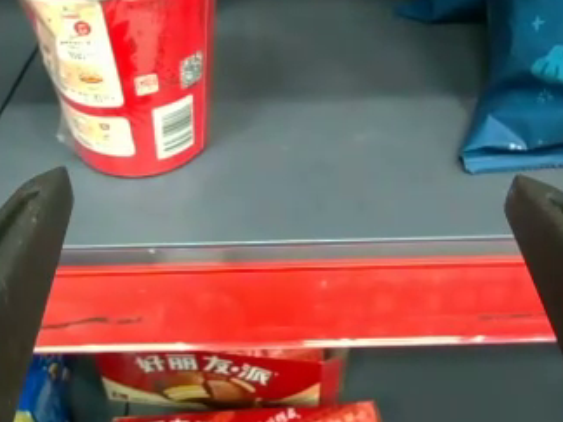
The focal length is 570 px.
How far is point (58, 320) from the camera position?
0.806ft

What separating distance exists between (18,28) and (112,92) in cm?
20.2

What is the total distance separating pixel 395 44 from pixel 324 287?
0.205 metres

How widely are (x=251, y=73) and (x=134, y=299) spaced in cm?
16.8

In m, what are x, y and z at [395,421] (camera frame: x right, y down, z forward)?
(0.117, 0.219, 0.600)

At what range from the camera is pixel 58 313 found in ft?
0.803

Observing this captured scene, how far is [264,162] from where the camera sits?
0.940 feet

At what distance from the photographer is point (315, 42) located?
1.240 ft

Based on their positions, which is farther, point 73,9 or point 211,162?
point 211,162

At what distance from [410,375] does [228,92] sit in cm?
42.5

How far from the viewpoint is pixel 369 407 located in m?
0.491

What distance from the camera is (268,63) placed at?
0.358 metres

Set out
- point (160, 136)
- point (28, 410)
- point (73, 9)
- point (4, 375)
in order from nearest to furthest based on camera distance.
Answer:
point (4, 375) < point (73, 9) < point (160, 136) < point (28, 410)

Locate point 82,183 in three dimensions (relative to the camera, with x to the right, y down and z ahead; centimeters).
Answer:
(-9.8, -1.4, 27.3)

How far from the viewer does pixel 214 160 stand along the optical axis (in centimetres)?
28.6

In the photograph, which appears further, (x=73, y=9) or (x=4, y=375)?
(x=73, y=9)

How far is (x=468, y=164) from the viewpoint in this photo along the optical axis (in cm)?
27.9

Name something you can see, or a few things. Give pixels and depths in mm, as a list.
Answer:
- bowl (117,35): 220 mm
